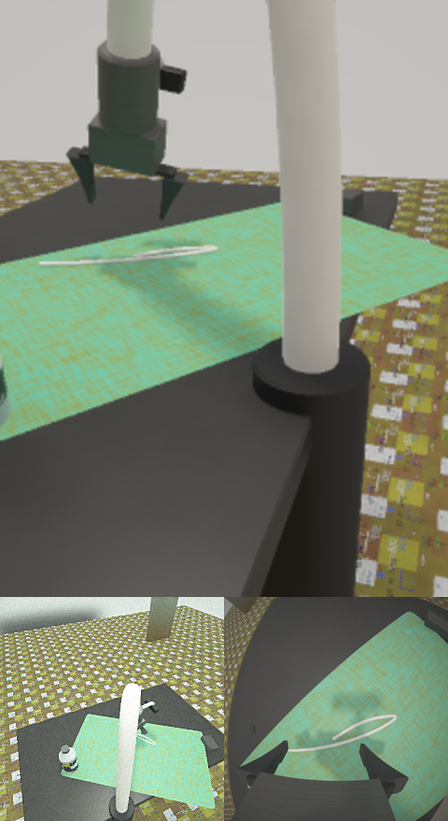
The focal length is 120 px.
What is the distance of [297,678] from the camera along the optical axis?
0.689ft

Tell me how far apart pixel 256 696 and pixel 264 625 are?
0.211 meters

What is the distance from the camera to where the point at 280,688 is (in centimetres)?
21.4

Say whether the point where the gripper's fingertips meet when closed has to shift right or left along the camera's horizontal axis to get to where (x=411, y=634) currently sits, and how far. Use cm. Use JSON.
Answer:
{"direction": "right", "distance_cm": 16.6}

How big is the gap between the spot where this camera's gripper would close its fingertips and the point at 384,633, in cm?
22.1

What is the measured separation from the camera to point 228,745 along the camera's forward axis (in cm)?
23.5

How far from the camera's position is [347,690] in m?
0.193

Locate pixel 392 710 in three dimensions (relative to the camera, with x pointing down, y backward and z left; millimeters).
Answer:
(2, -179, -89)

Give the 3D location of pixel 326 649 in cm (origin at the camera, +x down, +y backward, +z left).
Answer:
(-11.0, -20.5, 1.6)

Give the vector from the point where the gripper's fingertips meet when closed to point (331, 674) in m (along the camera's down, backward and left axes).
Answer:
(-0.100, -0.070, -0.006)

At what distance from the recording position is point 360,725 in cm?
18.5

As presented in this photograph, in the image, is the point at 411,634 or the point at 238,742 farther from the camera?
the point at 238,742

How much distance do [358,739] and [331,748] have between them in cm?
4.5

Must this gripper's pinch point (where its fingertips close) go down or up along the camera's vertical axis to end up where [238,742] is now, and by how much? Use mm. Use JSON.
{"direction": "down", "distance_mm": 42}

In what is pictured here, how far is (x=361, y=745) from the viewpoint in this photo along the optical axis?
0.126m

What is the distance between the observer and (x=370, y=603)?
0.651ft

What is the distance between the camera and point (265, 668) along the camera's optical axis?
0.743ft

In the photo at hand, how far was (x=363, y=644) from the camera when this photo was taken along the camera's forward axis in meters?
0.195

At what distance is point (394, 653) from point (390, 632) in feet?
0.160

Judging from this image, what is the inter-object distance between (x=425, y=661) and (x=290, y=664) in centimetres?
25.8

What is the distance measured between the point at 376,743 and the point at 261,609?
2.950m

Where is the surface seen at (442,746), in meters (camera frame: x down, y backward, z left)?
(0.068, -0.156, -0.196)

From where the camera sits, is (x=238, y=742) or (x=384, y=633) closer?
(x=384, y=633)

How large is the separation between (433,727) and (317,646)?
25.5 centimetres
